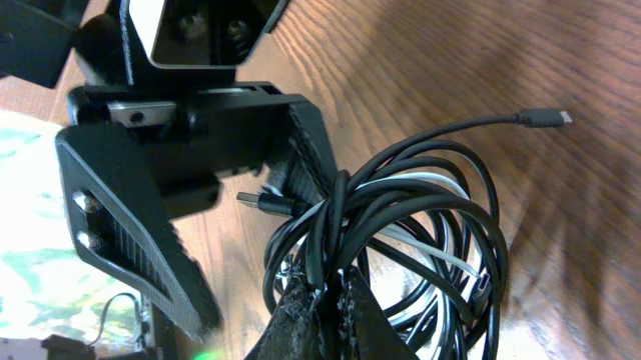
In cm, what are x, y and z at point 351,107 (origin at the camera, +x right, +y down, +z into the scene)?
(3.1, -6.6, 30.2)

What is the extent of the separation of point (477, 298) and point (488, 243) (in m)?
0.03

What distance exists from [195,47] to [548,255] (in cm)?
19.8

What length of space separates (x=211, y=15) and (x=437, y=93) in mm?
178

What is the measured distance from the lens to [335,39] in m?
0.34

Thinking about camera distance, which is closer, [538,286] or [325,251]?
[325,251]

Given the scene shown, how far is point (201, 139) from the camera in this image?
154 millimetres

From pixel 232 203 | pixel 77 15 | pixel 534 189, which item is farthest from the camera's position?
pixel 232 203

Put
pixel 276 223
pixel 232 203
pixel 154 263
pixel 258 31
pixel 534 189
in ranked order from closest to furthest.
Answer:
1. pixel 154 263
2. pixel 258 31
3. pixel 534 189
4. pixel 276 223
5. pixel 232 203

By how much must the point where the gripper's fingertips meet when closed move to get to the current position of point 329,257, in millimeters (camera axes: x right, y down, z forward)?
(4, -11, 4)

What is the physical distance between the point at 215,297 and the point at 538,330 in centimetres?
34.7

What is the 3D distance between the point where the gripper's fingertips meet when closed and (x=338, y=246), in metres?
0.02

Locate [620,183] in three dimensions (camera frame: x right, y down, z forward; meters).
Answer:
(0.148, 0.002, 0.157)

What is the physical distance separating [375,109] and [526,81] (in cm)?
11.4

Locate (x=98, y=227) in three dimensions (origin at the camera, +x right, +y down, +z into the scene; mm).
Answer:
(-84, 19, 124)

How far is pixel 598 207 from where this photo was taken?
161mm

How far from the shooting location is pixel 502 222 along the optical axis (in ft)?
0.62

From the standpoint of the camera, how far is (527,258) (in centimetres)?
17.8

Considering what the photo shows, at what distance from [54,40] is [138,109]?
6.7 cm

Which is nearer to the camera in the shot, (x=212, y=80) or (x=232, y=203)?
(x=212, y=80)

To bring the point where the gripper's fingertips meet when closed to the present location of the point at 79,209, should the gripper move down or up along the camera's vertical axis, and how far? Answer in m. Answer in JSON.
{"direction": "up", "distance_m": 0.024}

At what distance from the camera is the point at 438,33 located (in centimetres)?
25.0

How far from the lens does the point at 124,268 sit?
0.12 metres

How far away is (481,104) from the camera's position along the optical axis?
8.45 inches

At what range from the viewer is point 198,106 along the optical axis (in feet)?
0.48

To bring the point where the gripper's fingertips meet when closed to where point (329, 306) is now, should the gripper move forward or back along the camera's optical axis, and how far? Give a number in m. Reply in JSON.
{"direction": "back", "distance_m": 0.020}

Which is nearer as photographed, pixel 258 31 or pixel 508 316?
pixel 258 31
